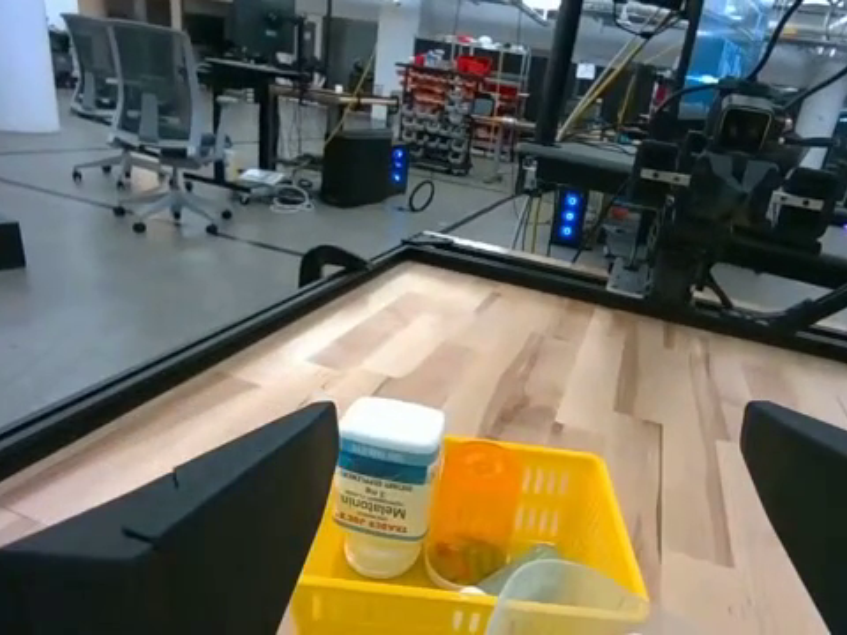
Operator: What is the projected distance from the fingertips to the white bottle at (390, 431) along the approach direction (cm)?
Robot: 13 centimetres.
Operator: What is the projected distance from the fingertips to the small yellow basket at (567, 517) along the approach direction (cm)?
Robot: 16 centimetres.
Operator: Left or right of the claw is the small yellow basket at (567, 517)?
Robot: Right.
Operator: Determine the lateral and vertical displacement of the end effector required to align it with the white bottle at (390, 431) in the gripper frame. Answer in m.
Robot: 0.06 metres left; 0.08 metres down.
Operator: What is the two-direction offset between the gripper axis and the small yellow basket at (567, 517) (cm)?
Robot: 3 centimetres right; 15 centimetres down.
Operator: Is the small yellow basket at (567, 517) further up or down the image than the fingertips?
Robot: Down.
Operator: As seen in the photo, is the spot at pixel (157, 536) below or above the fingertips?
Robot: Below.
